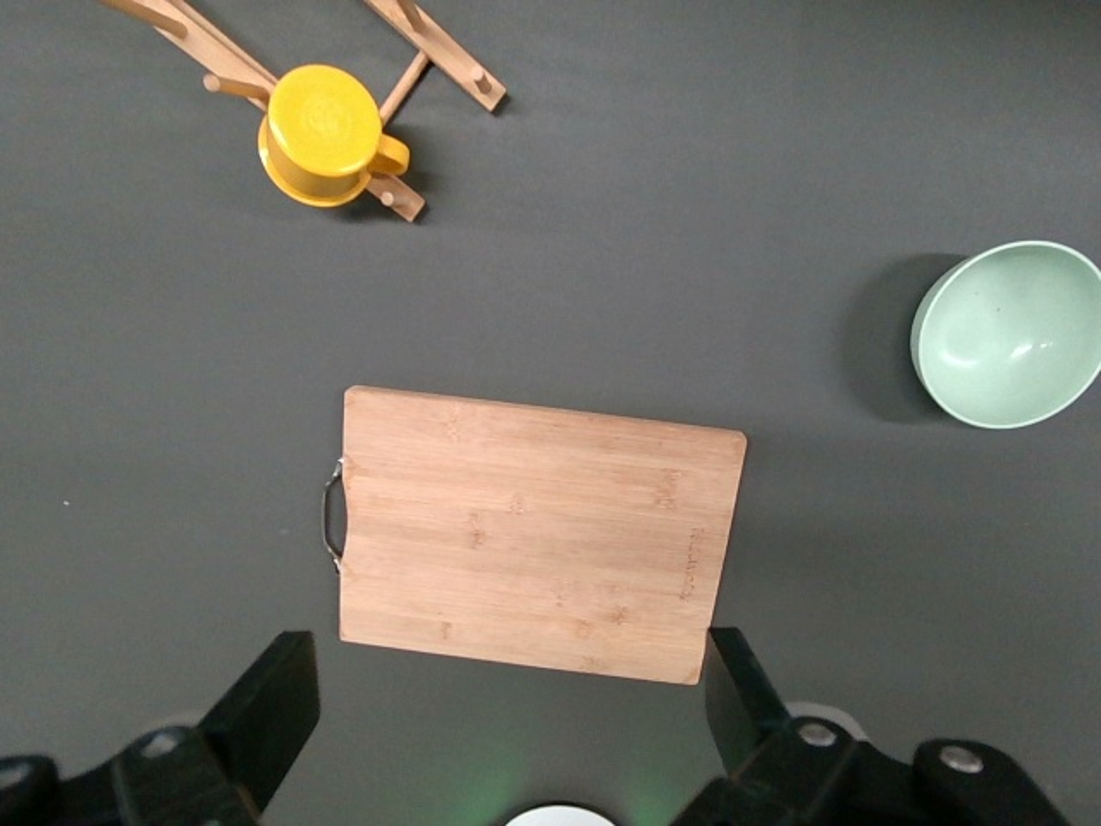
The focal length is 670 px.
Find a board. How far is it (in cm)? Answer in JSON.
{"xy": [522, 534], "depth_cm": 57.1}
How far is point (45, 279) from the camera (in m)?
0.546
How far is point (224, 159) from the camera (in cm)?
51.5
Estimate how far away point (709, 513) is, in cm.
55.8
